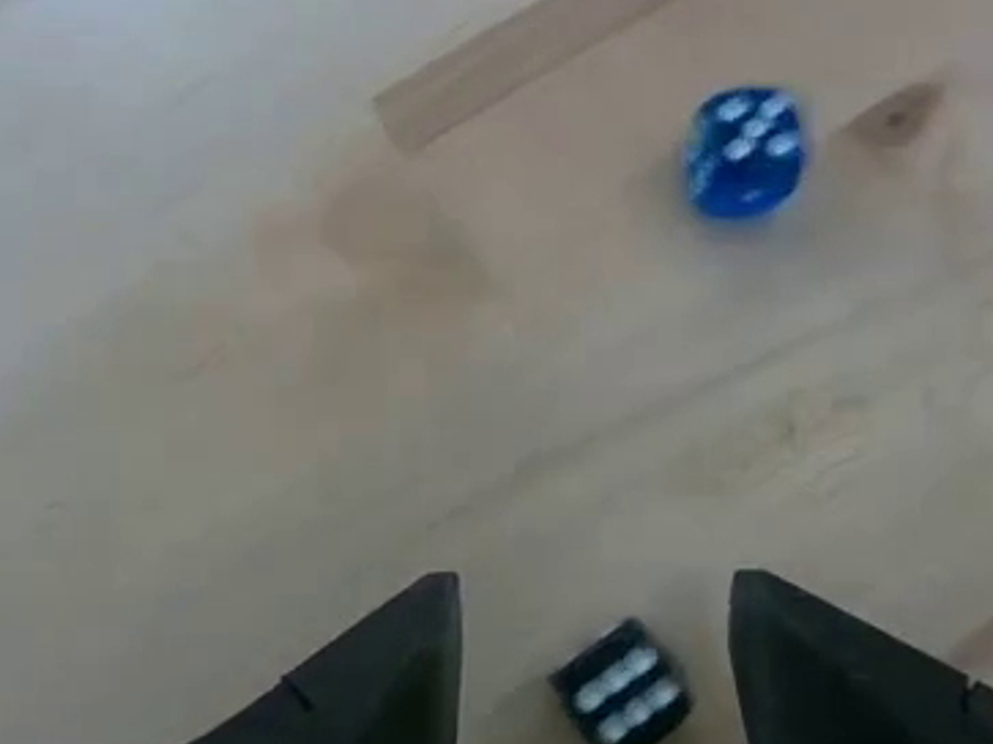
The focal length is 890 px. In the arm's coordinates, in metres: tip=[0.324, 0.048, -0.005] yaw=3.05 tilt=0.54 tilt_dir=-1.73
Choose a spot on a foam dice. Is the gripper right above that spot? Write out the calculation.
Foam dice: pixel (619, 682)
Spot straight below the gripper: (592, 605)
Offset right in the image ≈ 0.002 m
Offset up in the image ≈ -0.009 m
Image right, in the arm's axes = (cos(yaw), sin(yaw)) = (cos(3.05), sin(3.05)) = (-0.996, 0.091)
Image up, in the arm's axes = (-sin(yaw), cos(yaw)) = (-0.091, -0.996)
Move = offset right * image right + offset up * image up = 0.002 * (-0.996, 0.091) + (-0.009) * (-0.091, -0.996) = (-0.001, 0.009) m
Goal = tip + move = (0.324, 0.048) + (-0.001, 0.009) = (0.323, 0.057) m
Length of the move = sqrt((-0.001)^2 + 0.009^2) = 0.009 m
Lined up (within 0.02 m)? 0.009 < 0.02, so yes
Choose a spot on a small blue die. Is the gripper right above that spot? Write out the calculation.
Small blue die: pixel (748, 151)
Spot straight below the gripper: (592, 605)
Offset right in the image ≈ 0.020 m
Offset up in the image ≈ 0.061 m
Image right, in the arm's axes = (cos(yaw), sin(yaw)) = (cos(3.05), sin(3.05)) = (-0.996, 0.091)
Image up, in the arm's axes = (-sin(yaw), cos(yaw)) = (-0.091, -0.996)
Move = offset right * image right + offset up * image up = 0.020 * (-0.996, 0.091) + 0.061 * (-0.091, -0.996) = (-0.025, -0.059) m
Goal = tip + move = (0.324, 0.048) + (-0.025, -0.059) = (0.299, -0.011) m
Length of the move = sqrt((-0.025)^2 + (-0.059)^2) = 0.064 m
Lined up (within 0.02 m)? 0.064 >= 0.02, so no
